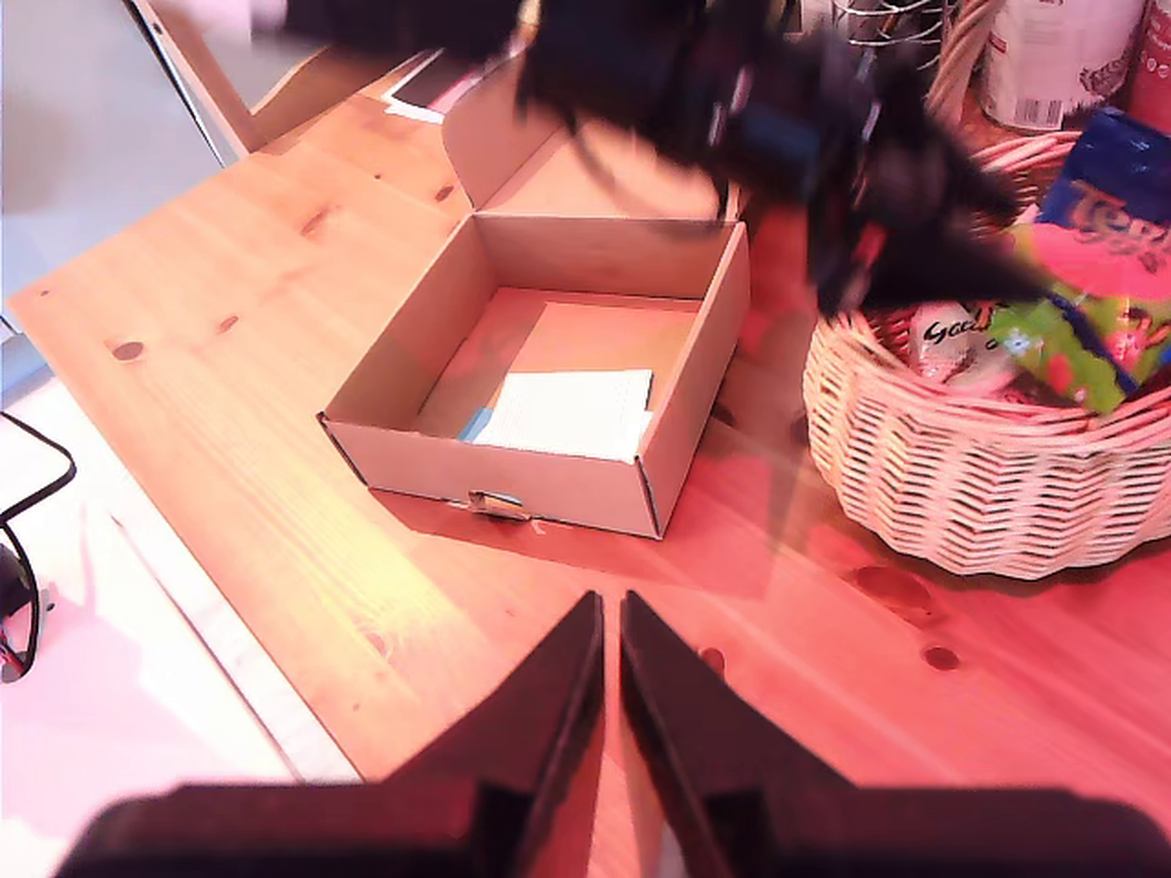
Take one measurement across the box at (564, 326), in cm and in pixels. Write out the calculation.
Physical size ~ 21.0 cm
Endpoints: (428, 269), (716, 391)
Apparent size = sqrt((716 - 428)**2 + (391 - 269)**2) = 313 px
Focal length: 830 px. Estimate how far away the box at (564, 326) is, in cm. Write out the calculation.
Depth = focal length * physical size / apparent size = 830 * 21.0 / 313 = 55.7 cm
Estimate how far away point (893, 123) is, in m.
0.315
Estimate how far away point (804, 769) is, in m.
0.081
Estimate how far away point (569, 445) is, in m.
0.509
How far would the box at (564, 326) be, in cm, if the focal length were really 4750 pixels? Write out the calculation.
Depth = focal length * physical size / apparent size = 4750 * 21.0 / 313 = 318.7 cm
